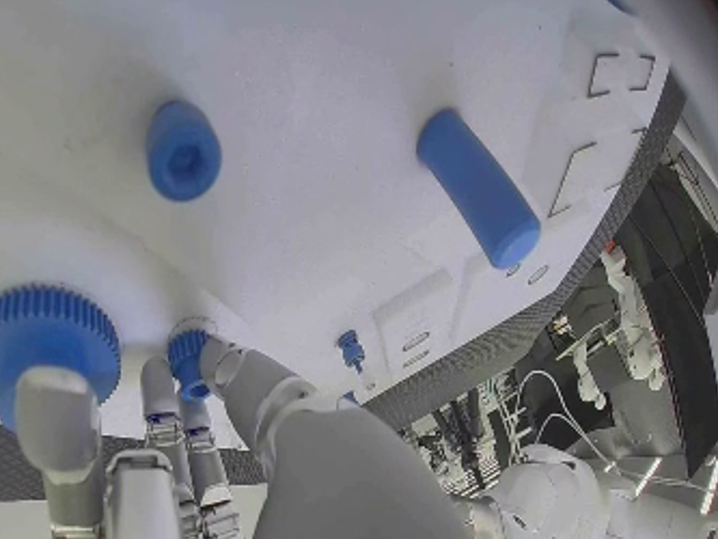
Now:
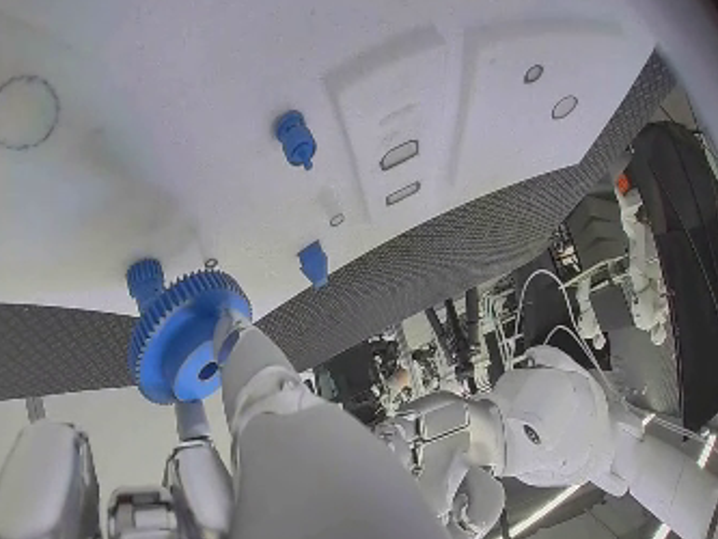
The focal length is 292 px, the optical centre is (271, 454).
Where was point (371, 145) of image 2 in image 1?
[398, 342]
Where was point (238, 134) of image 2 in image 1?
[316, 351]
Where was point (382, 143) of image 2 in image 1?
[405, 339]
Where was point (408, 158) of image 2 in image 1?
[421, 341]
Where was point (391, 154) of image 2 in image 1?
[410, 342]
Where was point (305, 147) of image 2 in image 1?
[356, 357]
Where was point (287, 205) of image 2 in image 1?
[336, 380]
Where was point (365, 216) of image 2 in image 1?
[389, 378]
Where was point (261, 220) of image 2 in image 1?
[317, 390]
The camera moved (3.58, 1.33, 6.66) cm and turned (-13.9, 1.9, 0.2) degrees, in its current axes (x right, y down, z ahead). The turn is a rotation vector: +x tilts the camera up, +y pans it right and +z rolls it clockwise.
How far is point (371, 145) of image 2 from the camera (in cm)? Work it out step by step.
Match in image 1: (398, 342)
Lens distortion: too large to triangulate
Depth by eye ≈ 11.1 cm
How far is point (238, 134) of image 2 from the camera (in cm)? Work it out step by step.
Match in image 1: (316, 351)
Lens distortion: too large to triangulate
Depth by eye ≈ 9.1 cm
